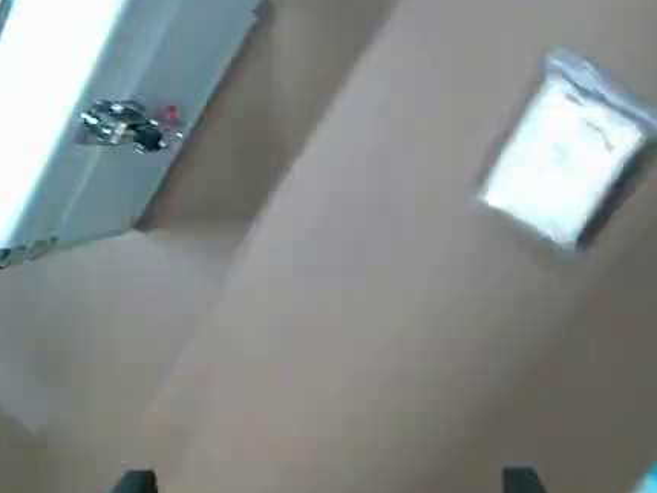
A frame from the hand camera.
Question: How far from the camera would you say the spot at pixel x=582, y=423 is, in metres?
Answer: 0.455 metres

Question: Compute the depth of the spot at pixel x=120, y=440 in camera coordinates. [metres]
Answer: 0.606 metres

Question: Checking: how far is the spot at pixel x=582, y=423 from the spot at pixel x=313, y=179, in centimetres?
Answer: 29.2 centimetres

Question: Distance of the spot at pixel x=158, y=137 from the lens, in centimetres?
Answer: 42.3 centimetres

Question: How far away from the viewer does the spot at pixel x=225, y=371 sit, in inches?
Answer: 21.7 inches

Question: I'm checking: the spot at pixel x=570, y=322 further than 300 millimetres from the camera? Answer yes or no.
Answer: Yes

